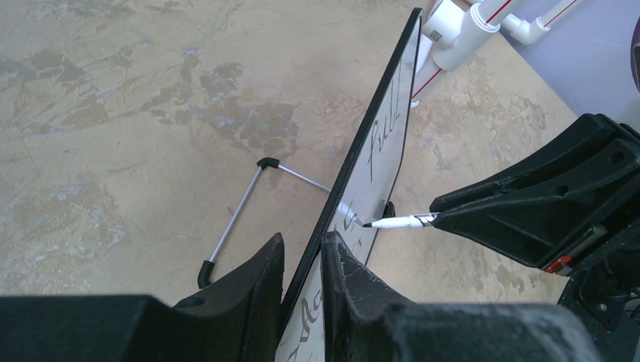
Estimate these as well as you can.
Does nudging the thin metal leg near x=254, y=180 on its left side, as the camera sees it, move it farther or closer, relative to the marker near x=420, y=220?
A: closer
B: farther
A: closer

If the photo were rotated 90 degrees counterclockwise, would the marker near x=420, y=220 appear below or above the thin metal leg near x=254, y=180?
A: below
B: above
B: above

